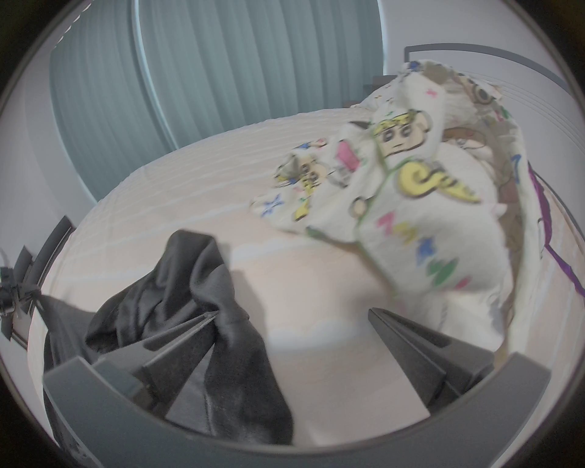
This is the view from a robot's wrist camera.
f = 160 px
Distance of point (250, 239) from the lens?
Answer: 14.8 centimeters
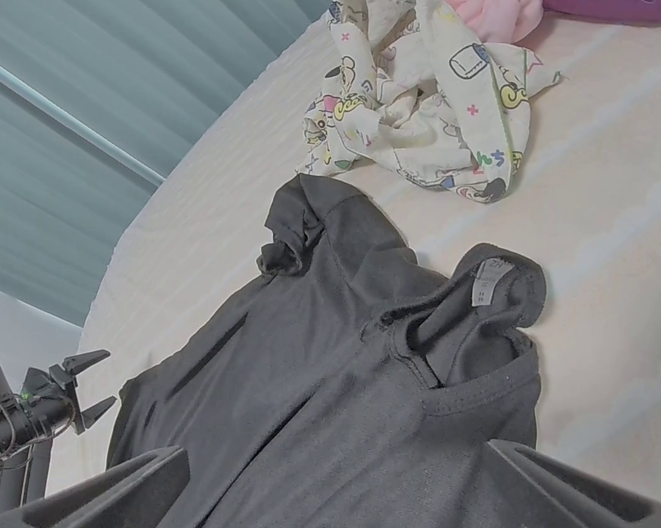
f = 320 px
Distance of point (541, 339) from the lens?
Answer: 15.1 centimeters
